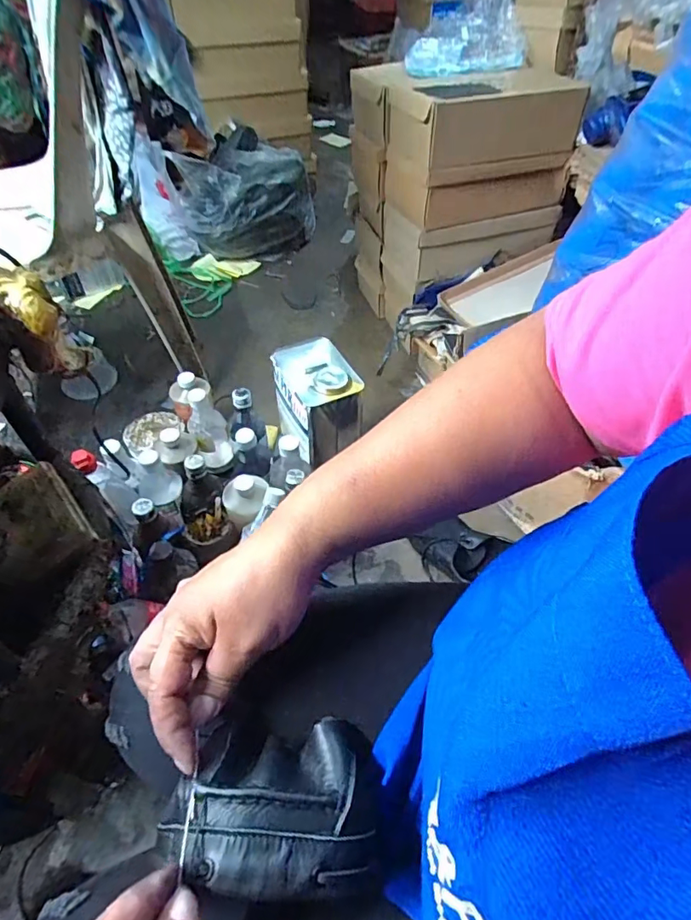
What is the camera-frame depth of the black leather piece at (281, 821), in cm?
26.3
